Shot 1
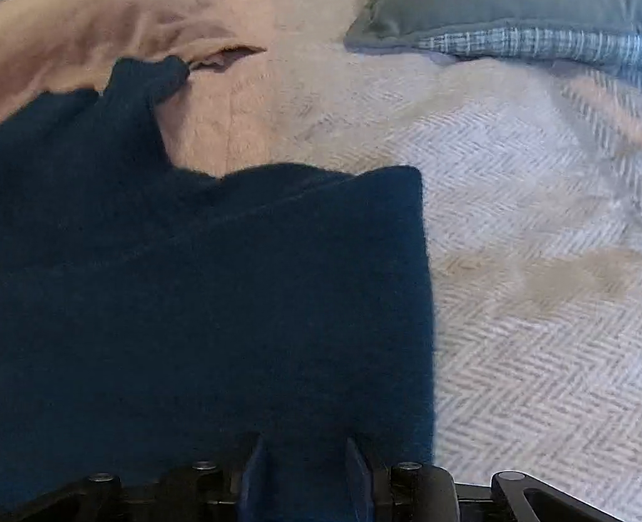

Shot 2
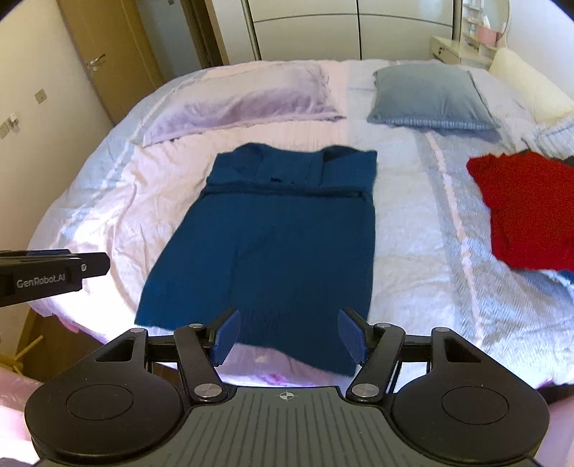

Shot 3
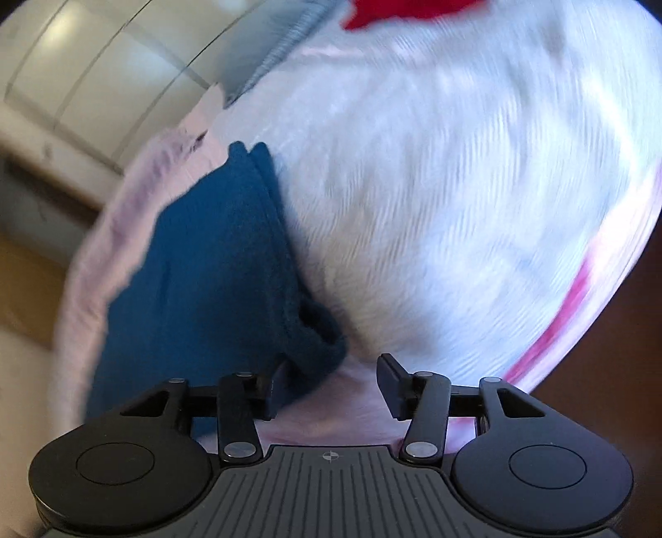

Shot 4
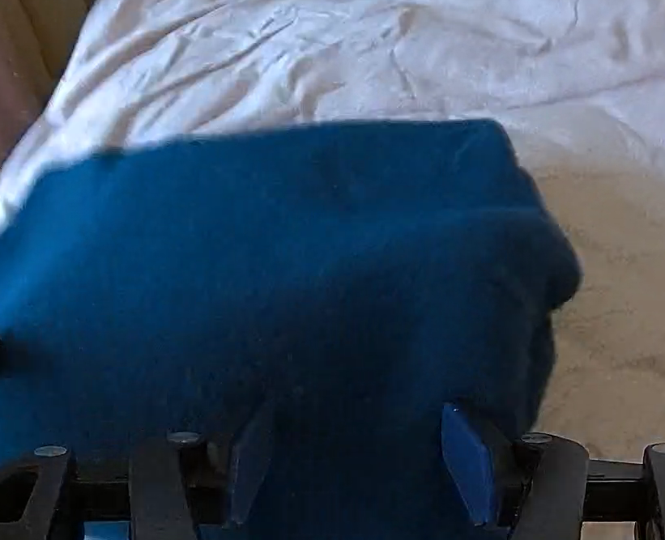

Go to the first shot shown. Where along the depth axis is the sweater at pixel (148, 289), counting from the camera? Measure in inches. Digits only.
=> 8.4
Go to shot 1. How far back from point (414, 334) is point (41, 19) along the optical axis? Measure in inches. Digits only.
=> 8.2
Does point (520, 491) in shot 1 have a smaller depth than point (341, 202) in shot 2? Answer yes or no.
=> Yes.
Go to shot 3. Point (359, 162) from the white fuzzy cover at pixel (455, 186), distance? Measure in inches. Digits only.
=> 3.4
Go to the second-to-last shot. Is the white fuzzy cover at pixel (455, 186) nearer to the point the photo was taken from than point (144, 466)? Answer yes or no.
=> No.
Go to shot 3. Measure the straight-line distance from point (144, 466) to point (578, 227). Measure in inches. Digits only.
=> 9.1
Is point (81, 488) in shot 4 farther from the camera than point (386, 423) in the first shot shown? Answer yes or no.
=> No.
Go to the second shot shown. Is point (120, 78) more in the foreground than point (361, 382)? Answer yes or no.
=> No.
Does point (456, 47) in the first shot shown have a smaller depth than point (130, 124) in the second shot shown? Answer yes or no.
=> Yes.
